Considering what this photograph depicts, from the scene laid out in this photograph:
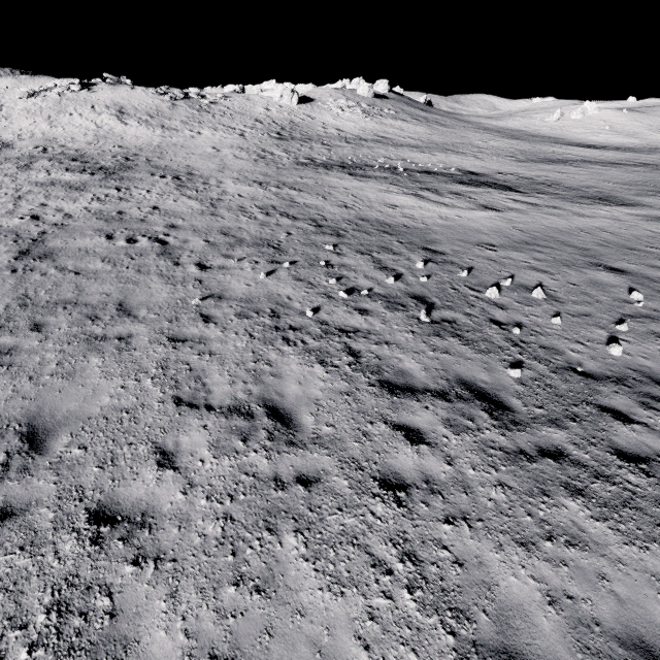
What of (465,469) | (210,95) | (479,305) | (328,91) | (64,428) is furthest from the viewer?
(328,91)

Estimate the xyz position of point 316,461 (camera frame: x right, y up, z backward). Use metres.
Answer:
(-0.23, -2.13, -5.34)

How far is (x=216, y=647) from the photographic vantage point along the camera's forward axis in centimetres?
350

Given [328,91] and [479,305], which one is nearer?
[479,305]

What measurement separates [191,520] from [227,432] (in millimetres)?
1472

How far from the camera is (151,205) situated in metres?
16.6

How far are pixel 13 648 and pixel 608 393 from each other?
989cm

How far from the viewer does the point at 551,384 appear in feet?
23.0

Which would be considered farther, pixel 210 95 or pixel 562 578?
pixel 210 95

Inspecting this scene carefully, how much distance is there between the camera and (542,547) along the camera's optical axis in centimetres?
438

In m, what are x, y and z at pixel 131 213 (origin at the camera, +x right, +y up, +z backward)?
(-9.33, 5.45, -15.52)

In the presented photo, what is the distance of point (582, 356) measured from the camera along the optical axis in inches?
308

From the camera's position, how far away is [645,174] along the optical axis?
1164 inches

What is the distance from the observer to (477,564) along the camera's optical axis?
4.20m

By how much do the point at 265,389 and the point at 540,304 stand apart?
845 cm

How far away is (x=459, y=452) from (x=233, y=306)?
21.8 ft

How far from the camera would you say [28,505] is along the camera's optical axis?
466cm

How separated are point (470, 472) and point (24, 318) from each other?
10.9 meters

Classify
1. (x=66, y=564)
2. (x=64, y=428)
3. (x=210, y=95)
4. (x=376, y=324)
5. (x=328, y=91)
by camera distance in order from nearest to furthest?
(x=66, y=564), (x=64, y=428), (x=376, y=324), (x=210, y=95), (x=328, y=91)

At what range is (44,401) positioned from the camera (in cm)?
624

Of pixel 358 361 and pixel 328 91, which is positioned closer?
pixel 358 361

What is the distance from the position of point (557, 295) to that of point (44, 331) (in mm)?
14300

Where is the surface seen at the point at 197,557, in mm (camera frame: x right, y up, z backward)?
(-1680, -2883, -4184)
